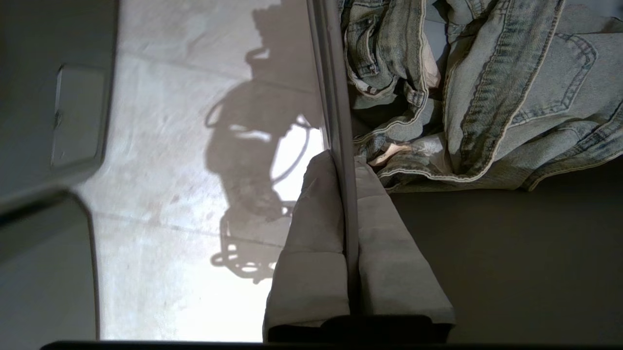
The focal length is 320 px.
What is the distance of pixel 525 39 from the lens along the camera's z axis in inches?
10.50

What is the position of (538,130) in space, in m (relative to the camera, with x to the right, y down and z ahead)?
(0.205, -0.044, 0.279)

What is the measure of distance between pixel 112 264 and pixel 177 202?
22.8cm

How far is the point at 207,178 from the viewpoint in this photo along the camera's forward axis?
624 mm

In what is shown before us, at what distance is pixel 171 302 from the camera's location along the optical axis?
2.263 feet

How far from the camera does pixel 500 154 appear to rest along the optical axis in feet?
0.922

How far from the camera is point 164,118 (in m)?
0.599

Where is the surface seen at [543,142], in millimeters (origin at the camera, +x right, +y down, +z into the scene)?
(209, -32, 278)

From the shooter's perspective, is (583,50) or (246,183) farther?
(246,183)

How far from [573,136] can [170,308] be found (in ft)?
2.448

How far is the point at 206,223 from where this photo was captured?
2.093ft

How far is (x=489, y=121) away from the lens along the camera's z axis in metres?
0.280

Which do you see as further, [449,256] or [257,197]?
[257,197]

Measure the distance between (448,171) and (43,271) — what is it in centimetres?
73.4

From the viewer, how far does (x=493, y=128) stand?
0.277 metres

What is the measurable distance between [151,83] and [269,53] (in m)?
0.225

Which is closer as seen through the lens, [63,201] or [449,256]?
[449,256]

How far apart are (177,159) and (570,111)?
60.8cm

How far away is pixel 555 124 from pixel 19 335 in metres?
0.866

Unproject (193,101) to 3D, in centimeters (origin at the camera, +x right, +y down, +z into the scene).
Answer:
(-22.1, -14.8, 60.2)

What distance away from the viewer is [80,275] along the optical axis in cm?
69.1
